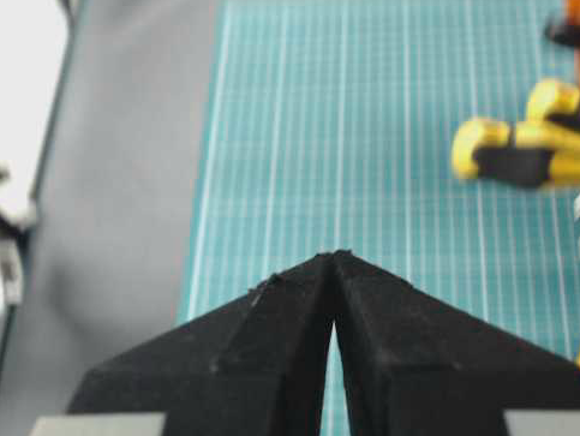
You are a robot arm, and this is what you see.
I want the depth gap: how far behind point column 478, row 161 is point column 316, row 37? Roughly is fine. -> 27 cm
Which sits further from the lens, point column 572, row 4 or point column 477, row 166? -> point column 572, row 4
What's the depth to point column 249, row 149? Roughly is fine. -> 58 cm
Depth of point column 416, row 30 from the viewer? Roughly is fine. -> 61 cm
Find out if point column 356, row 244 is farther than 30 cm from the camera
Answer yes or no. -> yes
